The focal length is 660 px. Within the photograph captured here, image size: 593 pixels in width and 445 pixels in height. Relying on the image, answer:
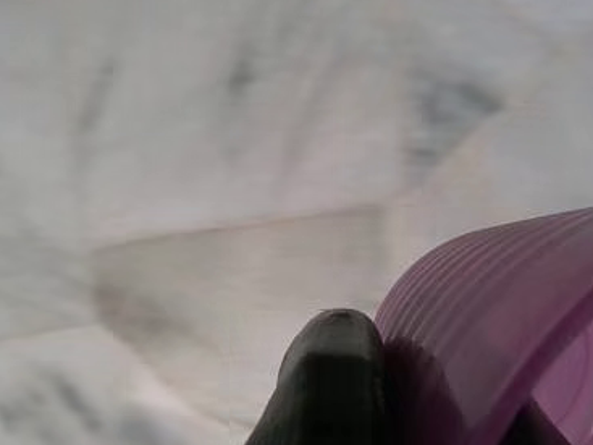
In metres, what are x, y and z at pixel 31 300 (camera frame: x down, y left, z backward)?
(0.100, 0.334, -0.846)

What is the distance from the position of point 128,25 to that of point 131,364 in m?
0.413

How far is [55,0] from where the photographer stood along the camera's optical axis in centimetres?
85.3

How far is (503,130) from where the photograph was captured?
637mm

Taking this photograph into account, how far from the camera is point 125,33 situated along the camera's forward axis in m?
0.829

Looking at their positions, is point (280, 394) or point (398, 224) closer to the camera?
point (280, 394)

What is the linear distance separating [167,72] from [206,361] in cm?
35.0

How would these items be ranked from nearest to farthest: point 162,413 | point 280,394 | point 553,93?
point 280,394 → point 553,93 → point 162,413

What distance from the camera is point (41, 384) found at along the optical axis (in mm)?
837

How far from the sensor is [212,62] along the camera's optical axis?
0.798 m

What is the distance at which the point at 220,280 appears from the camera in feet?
2.564

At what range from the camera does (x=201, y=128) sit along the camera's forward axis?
79.8cm

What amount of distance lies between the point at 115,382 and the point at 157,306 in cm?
11.0

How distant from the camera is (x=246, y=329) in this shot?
0.767 m

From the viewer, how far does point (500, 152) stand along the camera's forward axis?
637 mm

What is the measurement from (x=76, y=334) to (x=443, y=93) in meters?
0.528

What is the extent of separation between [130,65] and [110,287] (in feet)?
0.887

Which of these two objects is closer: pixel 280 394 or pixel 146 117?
pixel 280 394

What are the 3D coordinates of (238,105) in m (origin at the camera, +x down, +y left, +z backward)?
(-0.134, 0.065, -0.784)

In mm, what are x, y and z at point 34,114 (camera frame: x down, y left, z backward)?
(-133, 325, -854)

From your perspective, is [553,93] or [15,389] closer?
[553,93]

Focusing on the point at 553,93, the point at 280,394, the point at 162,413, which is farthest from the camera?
the point at 162,413

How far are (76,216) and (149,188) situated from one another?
4.05 inches
